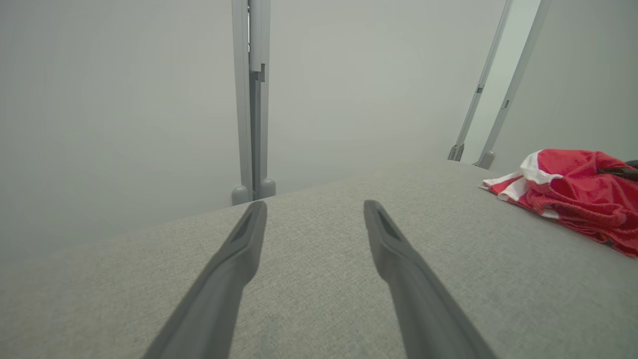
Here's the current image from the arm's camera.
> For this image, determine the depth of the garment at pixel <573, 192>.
29.2 cm
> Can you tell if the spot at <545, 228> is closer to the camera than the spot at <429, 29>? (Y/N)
Y
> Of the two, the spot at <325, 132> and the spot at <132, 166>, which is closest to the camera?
the spot at <132, 166>
